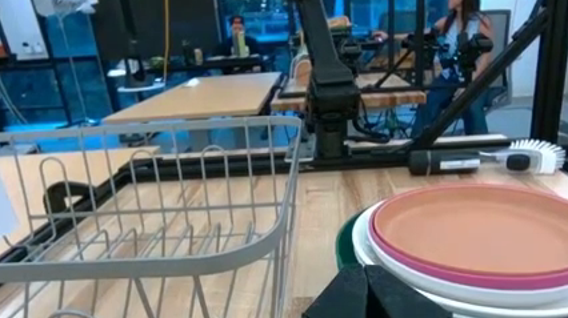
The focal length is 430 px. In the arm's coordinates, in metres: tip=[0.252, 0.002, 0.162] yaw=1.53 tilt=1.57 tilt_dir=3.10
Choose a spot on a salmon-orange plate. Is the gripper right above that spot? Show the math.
Salmon-orange plate: at (492, 233)
Where the gripper would land: below the image
Offset right in the image: about 0.131 m
Offset up in the image: about 0.263 m
Image right, in the arm's axes = (cos(yaw), sin(yaw)) = (cos(1.53), sin(1.53)) = (0.041, 0.999)
Image up, in the arm's axes = (-sin(yaw), cos(yaw)) = (-0.999, 0.041)
Move = offset right * image right + offset up * image up = 0.131 * (0.041, 0.999) + 0.263 * (-0.999, 0.041) = (-0.257, 0.142) m
Goal = tip + move = (0.252, 0.002) + (-0.257, 0.142) = (-0.005, 0.144) m
Distance to move = sqrt((-0.257)^2 + 0.142^2) = 0.294 m
Lined up (within 0.02 m)? 0.294 >= 0.02, so no
